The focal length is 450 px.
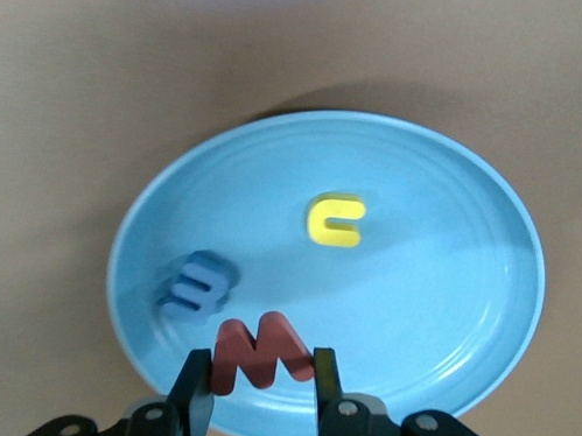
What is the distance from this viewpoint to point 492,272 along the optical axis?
21.4 centimetres

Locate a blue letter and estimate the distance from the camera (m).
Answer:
(197, 282), 0.224 m

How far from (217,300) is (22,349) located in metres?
0.128

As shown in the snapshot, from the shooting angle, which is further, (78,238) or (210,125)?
(78,238)

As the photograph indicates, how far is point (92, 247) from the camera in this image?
225 millimetres

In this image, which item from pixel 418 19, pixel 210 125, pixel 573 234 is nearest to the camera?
pixel 418 19

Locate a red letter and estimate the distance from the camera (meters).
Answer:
[258, 351], 0.146 meters

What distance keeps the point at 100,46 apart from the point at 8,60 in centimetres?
4.0

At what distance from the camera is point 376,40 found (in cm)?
17.3

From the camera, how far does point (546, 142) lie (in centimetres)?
19.2

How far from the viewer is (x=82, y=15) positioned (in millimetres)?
172

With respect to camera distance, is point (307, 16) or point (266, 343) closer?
point (266, 343)

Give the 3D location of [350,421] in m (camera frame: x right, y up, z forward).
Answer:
(0.015, -0.050, 0.112)

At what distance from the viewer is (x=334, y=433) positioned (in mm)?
107

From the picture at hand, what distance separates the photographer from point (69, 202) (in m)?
0.212

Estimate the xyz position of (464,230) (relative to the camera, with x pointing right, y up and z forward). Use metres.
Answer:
(0.080, -0.006, 0.208)

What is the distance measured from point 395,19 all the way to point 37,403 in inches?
11.76

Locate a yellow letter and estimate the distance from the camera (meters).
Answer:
[318, 222], 0.202 meters

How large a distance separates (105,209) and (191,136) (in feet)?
0.190

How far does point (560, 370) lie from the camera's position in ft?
0.844
